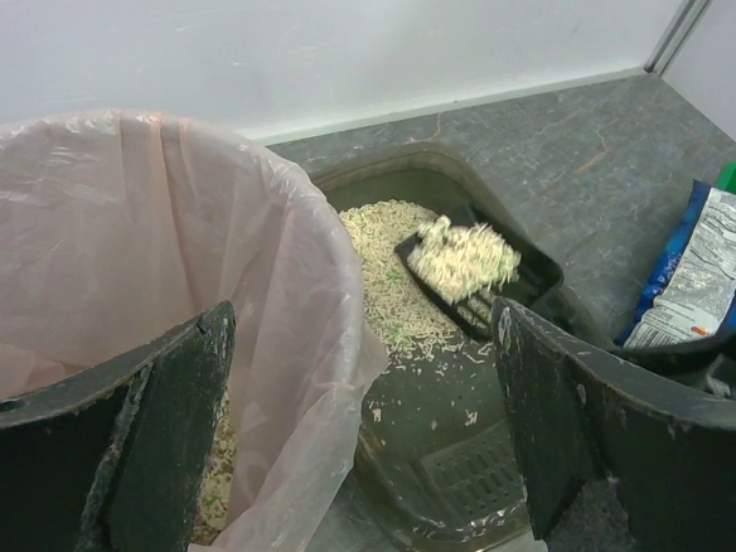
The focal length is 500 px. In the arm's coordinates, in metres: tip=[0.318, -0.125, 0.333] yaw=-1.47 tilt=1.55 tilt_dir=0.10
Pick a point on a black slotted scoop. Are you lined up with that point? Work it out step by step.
Black slotted scoop: pixel (540, 271)
Going straight down, the gripper lands at: (355, 383)
Gap right in the picture ~ 0.161 m
Gap up in the picture ~ 0.171 m
Picture right, in the arm's axes = (cos(yaw), sin(yaw)) = (cos(-1.47), sin(-1.47)) = (0.101, -0.995)
Picture up, in the arm's axes = (-sin(yaw), cos(yaw)) = (0.995, 0.101)
Move = gap right * picture right + gap up * picture up = 0.161 * (0.101, -0.995) + 0.171 * (0.995, 0.101) = (0.186, -0.143) m
Target = tip + move = (0.318, -0.125) + (0.186, -0.143) = (0.504, -0.268) m
Distance to move = sqrt(0.186**2 + (-0.143)**2) = 0.235 m
Lined up (within 0.02 m)? 0.235 >= 0.02, so no
